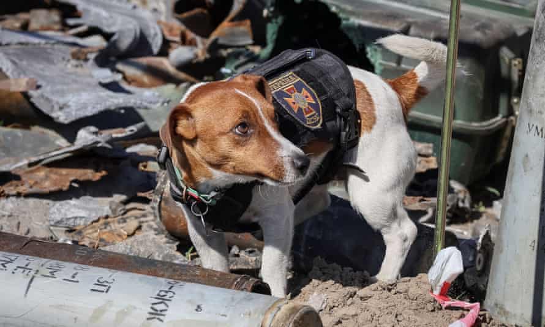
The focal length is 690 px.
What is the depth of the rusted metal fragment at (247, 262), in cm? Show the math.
Opposite edges: (229, 260), (260, 260)
Physical span ≈ 18.5 cm
Span in the image = 260 − 229 = 31 px
Depth = focal length × physical span / span in the image = 690 × 18.5 / 31 = 411.8 cm
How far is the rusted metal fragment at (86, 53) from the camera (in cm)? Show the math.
Opposite edges: (70, 51), (101, 50)
Physical span ≈ 30.7 cm
Span in the image = √((101 − 70)² + (51 − 50)²) = 31 px
Depth = focal length × physical span / span in the image = 690 × 30.7 / 31 = 683.3 cm
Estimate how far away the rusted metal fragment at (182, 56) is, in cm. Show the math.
Opposite edges: (169, 61), (197, 48)
Physical span ≈ 32.3 cm
Span in the image = √((197 − 169)² + (61 − 48)²) = 31 px
Depth = focal length × physical span / span in the image = 690 × 32.3 / 31 = 718.9 cm
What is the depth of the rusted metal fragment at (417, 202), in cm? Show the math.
Opposite edges: (403, 202), (436, 203)
Physical span ≈ 23.9 cm
Span in the image = √((436 − 403)² + (203 − 202)²) = 33 px
Depth = focal length × physical span / span in the image = 690 × 23.9 / 33 = 499.7 cm
